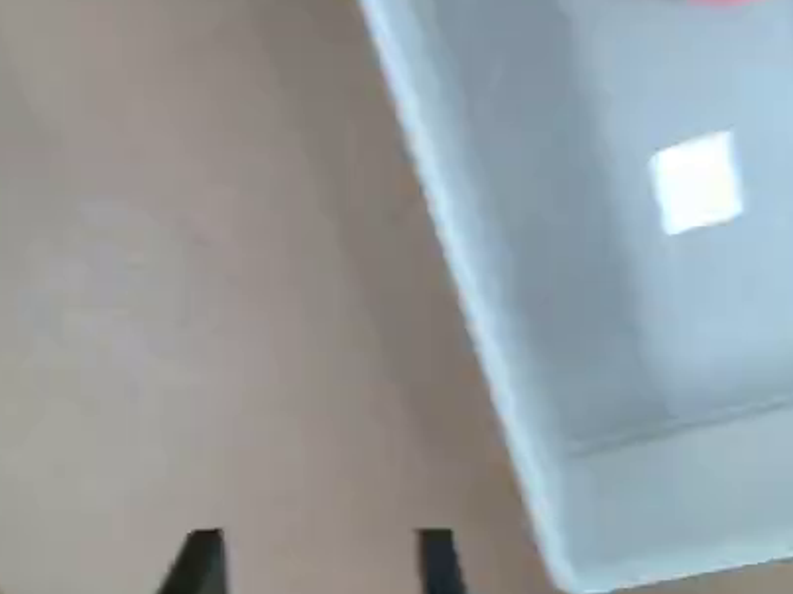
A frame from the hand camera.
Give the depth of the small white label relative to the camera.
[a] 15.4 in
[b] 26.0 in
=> a
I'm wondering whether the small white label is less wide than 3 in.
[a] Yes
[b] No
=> a
